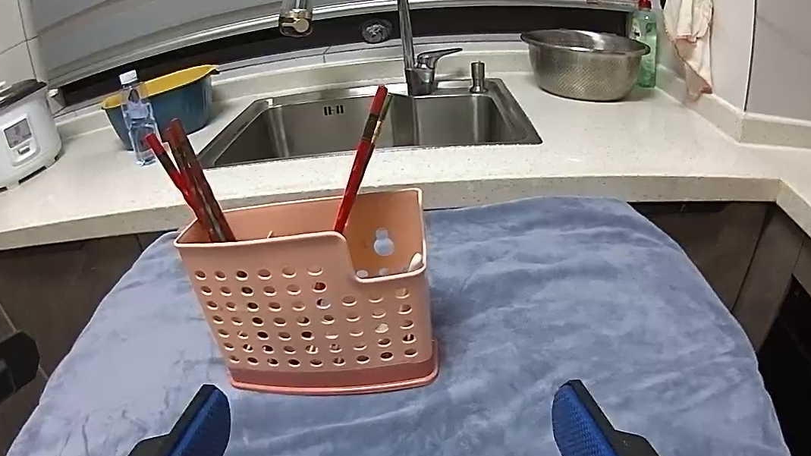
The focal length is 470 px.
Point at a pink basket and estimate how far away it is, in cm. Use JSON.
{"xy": [306, 306], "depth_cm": 33.4}
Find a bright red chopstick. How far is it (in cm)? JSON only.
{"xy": [373, 125], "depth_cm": 31.1}
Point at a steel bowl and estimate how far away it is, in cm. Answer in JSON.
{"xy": [571, 63], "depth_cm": 78.6}
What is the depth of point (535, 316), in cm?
41.3
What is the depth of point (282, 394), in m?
0.38
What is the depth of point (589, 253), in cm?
48.5
